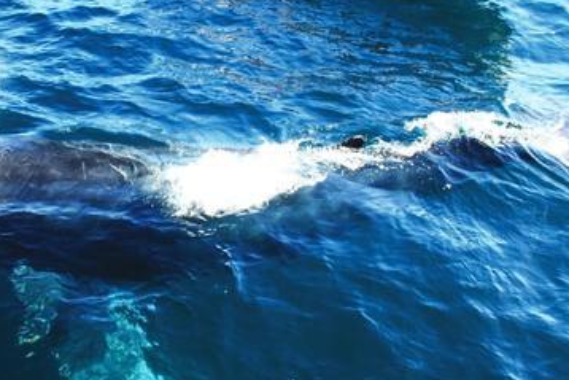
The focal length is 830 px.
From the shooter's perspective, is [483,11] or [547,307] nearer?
[547,307]

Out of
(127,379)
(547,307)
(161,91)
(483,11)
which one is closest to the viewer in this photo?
(127,379)

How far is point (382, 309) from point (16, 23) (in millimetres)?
16227

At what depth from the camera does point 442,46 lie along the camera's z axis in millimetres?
26245

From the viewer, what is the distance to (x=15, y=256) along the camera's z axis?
49.1ft

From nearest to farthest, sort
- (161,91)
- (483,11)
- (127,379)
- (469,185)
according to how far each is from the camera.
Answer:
1. (127,379)
2. (469,185)
3. (161,91)
4. (483,11)

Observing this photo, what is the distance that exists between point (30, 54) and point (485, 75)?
521 inches

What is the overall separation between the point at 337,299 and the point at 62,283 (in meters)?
5.01

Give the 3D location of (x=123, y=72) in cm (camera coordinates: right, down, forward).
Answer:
(-460, -335, 2318)

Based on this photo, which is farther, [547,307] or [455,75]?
[455,75]

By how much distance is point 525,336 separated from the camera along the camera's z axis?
1495cm

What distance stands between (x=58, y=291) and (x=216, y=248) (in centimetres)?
308

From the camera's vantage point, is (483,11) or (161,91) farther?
(483,11)

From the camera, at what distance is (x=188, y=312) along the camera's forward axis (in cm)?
1463

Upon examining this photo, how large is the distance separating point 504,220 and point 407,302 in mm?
3692

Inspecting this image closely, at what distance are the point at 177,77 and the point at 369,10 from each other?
8.35 m

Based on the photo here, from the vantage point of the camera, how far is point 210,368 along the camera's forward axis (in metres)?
13.6

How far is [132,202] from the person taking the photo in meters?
16.1

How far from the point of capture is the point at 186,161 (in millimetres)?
17981

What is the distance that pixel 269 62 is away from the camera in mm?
24197

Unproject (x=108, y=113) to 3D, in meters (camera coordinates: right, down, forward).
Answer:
(-4.50, -1.95, 20.84)

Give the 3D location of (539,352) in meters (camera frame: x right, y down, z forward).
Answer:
(4.33, 2.76, 14.64)

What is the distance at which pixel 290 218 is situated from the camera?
16.6m
